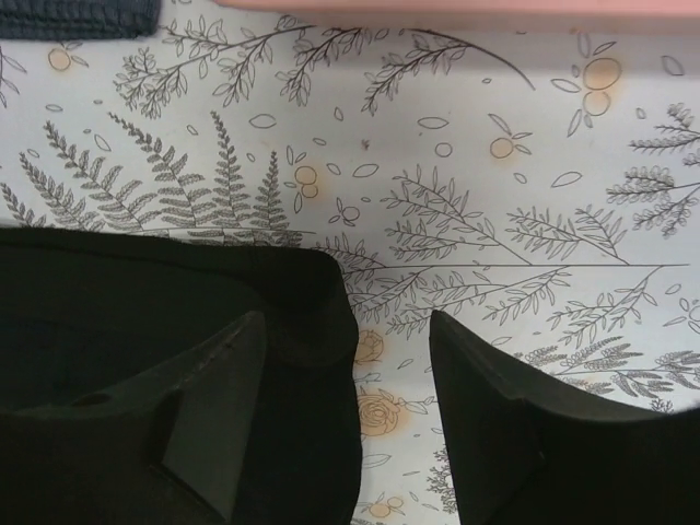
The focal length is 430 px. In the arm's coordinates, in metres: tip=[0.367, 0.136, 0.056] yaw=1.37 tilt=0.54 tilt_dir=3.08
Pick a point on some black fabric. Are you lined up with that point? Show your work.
Black fabric: pixel (25, 19)
Spot straight below the gripper: (356, 277)
Gap right in the image ≈ -0.118 m
Gap up in the image ≈ 0.102 m
Image right, in the arm's axes = (cos(yaw), sin(yaw)) = (cos(1.37), sin(1.37)) = (0.199, 0.980)
Image up, in the arm's axes = (-sin(yaw), cos(yaw)) = (-0.980, 0.199)
Move = gap right × image right + gap up × image up = -0.118 × (0.199, 0.980) + 0.102 × (-0.980, 0.199) = (-0.123, -0.095) m
New position = tip + move = (0.367, 0.136) + (-0.123, -0.095) = (0.244, 0.041) m
Distance to move = √((-0.123)² + (-0.095)²) = 0.155 m
Lined up (within 0.02 m)? 0.155 ≥ 0.02, so no
